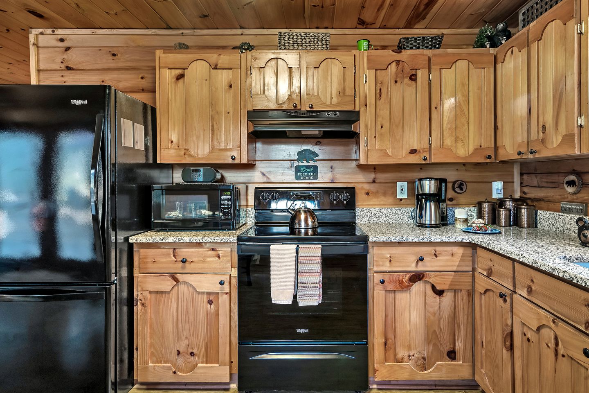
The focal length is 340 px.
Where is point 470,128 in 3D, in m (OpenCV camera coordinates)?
(1.12, -0.43, 2.14)

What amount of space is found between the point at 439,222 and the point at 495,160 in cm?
52

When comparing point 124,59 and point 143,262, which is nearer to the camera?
point 143,262

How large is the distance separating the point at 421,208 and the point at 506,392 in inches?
42.4

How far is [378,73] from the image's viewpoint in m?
2.15

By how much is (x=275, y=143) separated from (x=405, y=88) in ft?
3.15

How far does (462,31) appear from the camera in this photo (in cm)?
249

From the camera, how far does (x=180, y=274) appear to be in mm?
1881

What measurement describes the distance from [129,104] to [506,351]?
2.29 meters

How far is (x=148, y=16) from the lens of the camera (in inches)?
92.2

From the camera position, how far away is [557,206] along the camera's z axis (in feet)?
6.70

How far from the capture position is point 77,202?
66.2 inches

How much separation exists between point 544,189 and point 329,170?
139 centimetres

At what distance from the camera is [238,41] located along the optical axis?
2494 millimetres

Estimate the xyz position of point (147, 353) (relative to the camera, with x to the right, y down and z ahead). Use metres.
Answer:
(-0.83, 0.88, 1.89)

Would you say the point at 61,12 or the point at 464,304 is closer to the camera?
the point at 464,304

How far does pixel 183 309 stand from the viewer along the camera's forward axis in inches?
74.2

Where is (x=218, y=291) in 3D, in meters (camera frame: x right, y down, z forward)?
(-0.42, 0.52, 1.87)

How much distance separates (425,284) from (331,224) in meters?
0.74

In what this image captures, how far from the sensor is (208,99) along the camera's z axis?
2.16 metres

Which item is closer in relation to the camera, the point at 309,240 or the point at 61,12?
the point at 309,240
